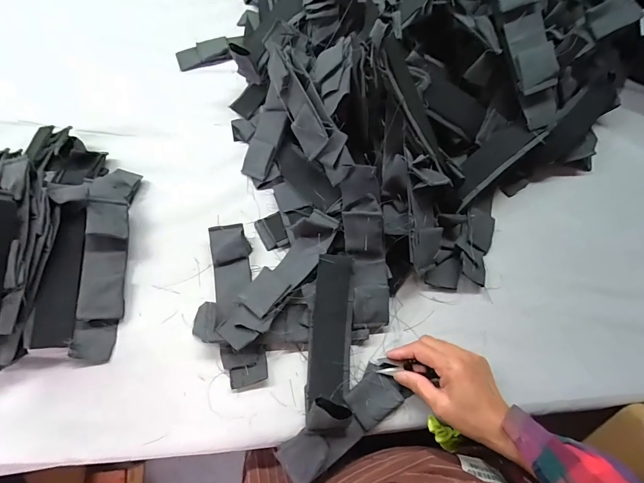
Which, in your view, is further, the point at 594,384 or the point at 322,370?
the point at 594,384

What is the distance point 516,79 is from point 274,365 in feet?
1.528

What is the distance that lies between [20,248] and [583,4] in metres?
0.774

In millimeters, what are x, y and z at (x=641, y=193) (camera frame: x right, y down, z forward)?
(664, -101, 721)

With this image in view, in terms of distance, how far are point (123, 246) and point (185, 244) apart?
75mm

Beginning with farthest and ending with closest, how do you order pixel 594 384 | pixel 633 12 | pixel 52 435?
pixel 594 384, pixel 633 12, pixel 52 435

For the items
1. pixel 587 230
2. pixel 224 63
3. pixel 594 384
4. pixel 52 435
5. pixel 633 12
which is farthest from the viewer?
pixel 587 230

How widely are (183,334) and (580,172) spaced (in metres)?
0.591

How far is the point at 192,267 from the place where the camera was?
1.507 feet

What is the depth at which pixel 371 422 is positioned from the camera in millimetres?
386

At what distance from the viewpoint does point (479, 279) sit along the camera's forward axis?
43.8 centimetres

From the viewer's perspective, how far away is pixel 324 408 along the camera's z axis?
0.353m

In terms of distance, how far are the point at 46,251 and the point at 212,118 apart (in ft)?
0.965

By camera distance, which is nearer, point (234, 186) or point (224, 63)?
point (234, 186)

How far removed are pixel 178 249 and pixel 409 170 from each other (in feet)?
1.034

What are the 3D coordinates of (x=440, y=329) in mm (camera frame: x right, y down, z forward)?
(152, 112, 442)

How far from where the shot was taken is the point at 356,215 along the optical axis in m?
0.391

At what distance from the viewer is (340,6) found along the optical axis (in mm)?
457

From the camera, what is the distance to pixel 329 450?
1.251 ft

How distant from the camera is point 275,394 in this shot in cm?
40.7

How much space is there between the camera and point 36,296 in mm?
389

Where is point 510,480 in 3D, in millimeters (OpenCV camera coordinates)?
(216, 275, 398)

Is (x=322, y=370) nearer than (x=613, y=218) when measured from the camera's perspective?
Yes
